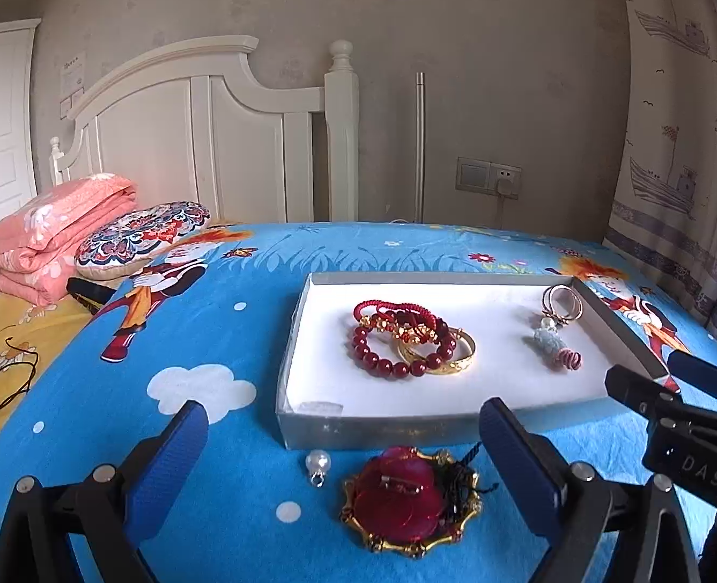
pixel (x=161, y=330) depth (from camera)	27.7 centimeters
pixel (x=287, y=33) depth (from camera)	72.0 centimeters
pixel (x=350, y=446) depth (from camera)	17.2 centimeters
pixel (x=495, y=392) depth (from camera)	21.3 centimeters
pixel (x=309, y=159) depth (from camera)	84.2 centimeters
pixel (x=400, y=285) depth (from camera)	31.5 centimeters
